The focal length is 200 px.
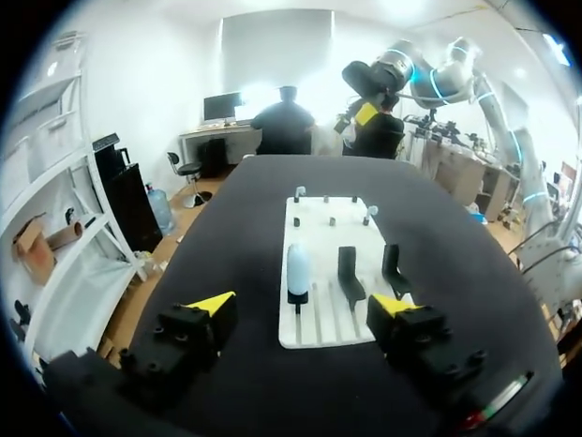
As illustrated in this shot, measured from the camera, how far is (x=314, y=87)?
215.4 centimetres

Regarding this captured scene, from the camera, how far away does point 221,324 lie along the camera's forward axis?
9.0 centimetres

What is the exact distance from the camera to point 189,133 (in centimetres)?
190.6

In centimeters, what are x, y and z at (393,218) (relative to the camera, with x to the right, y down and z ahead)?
(19.9, -0.2, 34.9)

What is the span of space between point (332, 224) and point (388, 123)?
1.449 m

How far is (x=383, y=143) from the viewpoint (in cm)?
144.2

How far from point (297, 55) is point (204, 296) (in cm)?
280.3

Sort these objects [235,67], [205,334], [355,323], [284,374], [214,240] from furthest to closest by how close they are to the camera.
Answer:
[235,67]
[214,240]
[355,323]
[284,374]
[205,334]

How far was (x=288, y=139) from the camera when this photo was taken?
5.231 feet

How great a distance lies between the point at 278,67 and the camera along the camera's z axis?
2024mm

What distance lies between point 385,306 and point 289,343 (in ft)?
0.385

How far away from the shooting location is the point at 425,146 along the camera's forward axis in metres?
1.738

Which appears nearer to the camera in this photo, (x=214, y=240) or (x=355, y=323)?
(x=355, y=323)

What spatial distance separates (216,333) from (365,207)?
35.5cm

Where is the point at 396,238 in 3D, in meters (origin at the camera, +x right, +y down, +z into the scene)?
(0.177, 0.033, 0.295)

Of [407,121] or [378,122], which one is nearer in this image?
[378,122]

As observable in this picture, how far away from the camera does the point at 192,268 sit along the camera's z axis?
254 mm

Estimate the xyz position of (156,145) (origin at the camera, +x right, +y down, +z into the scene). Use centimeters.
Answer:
(-142.2, -76.3, 161.1)

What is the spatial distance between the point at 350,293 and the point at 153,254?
161.0 cm

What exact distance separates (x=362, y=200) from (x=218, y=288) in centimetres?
33.2

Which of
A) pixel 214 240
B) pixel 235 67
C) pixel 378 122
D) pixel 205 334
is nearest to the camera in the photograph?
pixel 205 334

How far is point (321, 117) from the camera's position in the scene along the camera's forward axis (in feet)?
7.751
